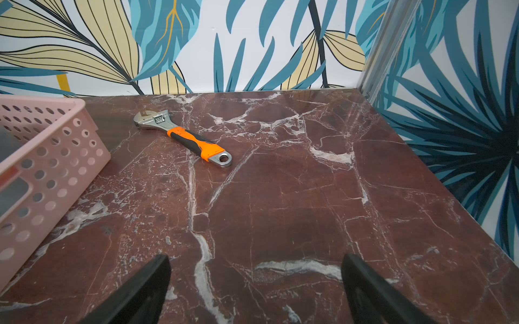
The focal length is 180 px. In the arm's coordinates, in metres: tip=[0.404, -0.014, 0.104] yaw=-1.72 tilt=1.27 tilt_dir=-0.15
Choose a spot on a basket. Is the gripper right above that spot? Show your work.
Basket: pixel (62, 157)
Spot straight below the gripper: (254, 303)
Offset right in the picture ≈ -0.207 m
Offset up in the picture ≈ 0.107 m
Picture right, in the arm's axes = (cos(yaw), sin(yaw)) = (cos(-1.72), sin(-1.72)) = (-0.149, -0.989)
Picture up, in the arm's axes = (-sin(yaw), cos(yaw)) = (0.989, -0.149)
Move = offset right · picture right + offset up · picture up = -0.207 · (-0.149, -0.989) + 0.107 · (0.989, -0.149) = (0.137, 0.189) m
New position = tip + move = (0.404, -0.014) + (0.137, 0.189) = (0.541, 0.175) m
Distance to move = √(0.137² + 0.189²) = 0.233 m
Lined up (within 0.02 m)? 0.233 ≥ 0.02, so no
